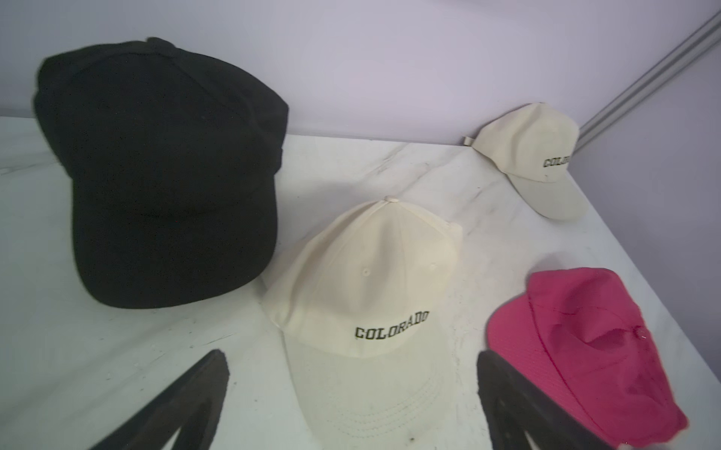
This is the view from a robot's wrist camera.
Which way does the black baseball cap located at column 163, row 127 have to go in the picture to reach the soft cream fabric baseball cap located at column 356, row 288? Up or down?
Down

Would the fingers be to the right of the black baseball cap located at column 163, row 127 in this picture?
Yes

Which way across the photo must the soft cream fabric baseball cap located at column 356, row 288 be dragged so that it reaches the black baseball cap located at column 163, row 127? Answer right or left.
Left

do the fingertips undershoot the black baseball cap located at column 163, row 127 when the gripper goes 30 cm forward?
No

